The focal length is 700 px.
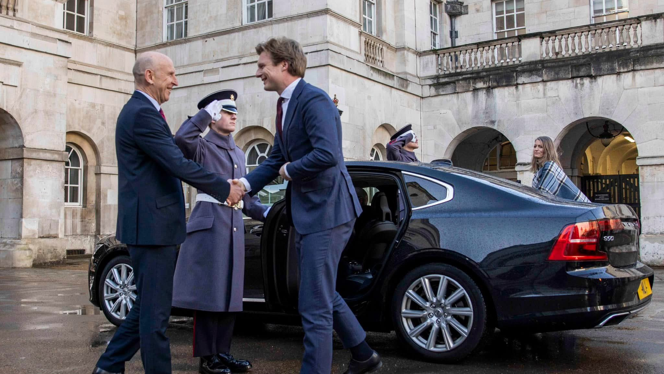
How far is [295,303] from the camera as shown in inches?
209

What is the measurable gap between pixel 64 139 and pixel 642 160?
547 inches

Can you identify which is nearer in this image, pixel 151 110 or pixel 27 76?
pixel 151 110

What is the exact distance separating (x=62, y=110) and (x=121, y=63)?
4.03 meters

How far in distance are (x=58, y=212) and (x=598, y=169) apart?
18.2 m

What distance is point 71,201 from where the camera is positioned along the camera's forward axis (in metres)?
19.5

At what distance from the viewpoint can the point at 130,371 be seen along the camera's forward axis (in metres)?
4.85

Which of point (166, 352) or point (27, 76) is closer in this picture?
point (166, 352)

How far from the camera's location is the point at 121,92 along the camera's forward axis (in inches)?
793

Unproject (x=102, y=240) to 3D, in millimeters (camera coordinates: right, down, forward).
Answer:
(-2352, 543, 7160)

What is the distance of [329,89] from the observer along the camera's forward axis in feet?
54.3

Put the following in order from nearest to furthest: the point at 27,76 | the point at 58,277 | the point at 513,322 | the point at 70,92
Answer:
the point at 513,322, the point at 58,277, the point at 27,76, the point at 70,92

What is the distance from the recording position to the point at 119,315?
6.71 metres

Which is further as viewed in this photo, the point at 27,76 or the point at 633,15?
the point at 633,15

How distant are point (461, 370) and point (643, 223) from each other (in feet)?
45.4

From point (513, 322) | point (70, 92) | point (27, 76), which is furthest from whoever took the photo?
point (70, 92)

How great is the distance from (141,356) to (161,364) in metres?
0.12

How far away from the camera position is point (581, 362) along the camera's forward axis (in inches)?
199

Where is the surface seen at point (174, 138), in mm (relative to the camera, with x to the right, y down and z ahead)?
(-1109, -341, 4914)

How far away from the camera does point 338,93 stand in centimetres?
1697

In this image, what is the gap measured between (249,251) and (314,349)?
81.5 inches

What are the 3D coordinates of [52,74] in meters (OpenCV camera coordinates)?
(-6.57, -2.64, 16.44)

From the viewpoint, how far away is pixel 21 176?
1581 cm
